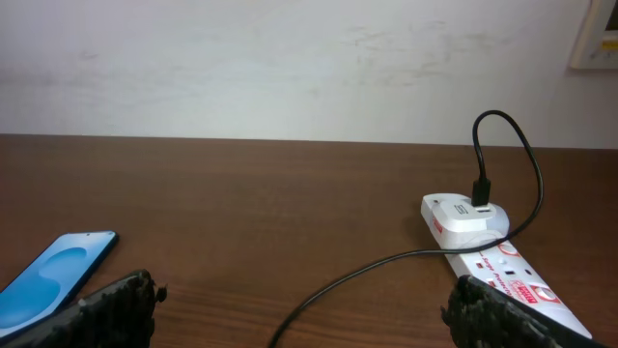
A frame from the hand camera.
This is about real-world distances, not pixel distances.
Length of the straight line joining the point at (x=424, y=181) and the point at (x=344, y=94)?
0.218 m
Length of the straight line joining the point at (x=534, y=32) and the point at (x=585, y=22)?
0.061 m
Length of the straight line joining the point at (x=277, y=286) and the point at (x=603, y=229)?
0.391 m
how much behind the point at (x=603, y=229) is the point at (x=585, y=22)
0.090 m
How far away from the viewer does the point at (x=277, y=286) sit?
0.315 m
